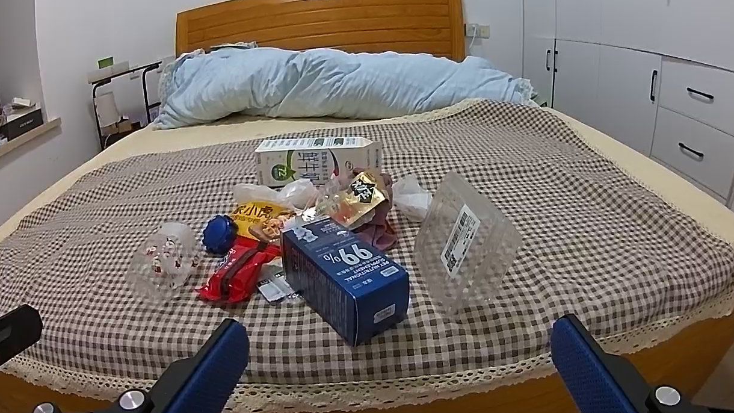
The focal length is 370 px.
- What is the real-world size of the blue carton at its longest?
- 14.0 cm.
- Tell me the distance between the blue carton located at x=343, y=277 and the red wrapper located at x=233, y=283.
- 14.3 cm.
